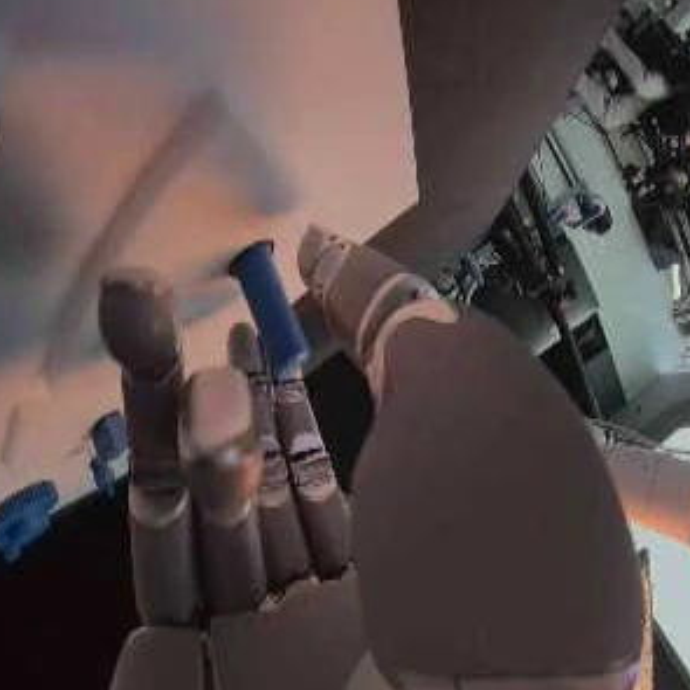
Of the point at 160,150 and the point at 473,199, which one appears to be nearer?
the point at 160,150

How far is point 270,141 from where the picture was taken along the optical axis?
92mm

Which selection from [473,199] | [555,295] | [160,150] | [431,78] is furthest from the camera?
[555,295]

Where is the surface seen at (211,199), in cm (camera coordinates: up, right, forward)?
(3.8, -4.3, 9.3)

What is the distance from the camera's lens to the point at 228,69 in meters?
0.06

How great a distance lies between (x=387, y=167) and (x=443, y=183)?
86 millimetres

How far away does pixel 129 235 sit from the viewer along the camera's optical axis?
78mm

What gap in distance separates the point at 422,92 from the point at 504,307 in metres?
1.48

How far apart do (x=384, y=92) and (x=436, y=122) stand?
0.05 m

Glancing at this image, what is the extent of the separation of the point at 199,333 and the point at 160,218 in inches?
3.48

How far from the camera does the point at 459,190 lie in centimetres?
25.1

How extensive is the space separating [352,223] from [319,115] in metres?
0.09

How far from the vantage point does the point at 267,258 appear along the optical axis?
127 mm

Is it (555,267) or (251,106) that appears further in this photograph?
(555,267)

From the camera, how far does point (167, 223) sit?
0.09m

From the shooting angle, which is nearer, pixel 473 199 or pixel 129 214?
pixel 129 214

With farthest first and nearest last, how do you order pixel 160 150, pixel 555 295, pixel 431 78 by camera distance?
pixel 555 295
pixel 431 78
pixel 160 150

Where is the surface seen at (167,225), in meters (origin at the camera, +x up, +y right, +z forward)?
(0.030, -0.054, 0.087)

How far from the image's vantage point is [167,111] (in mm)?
62

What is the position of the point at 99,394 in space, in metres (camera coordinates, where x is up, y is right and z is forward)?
(-0.016, -0.124, 0.130)

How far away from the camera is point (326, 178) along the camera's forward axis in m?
0.13

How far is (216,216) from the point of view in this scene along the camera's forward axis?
0.10 meters

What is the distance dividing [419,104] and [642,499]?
0.47 m
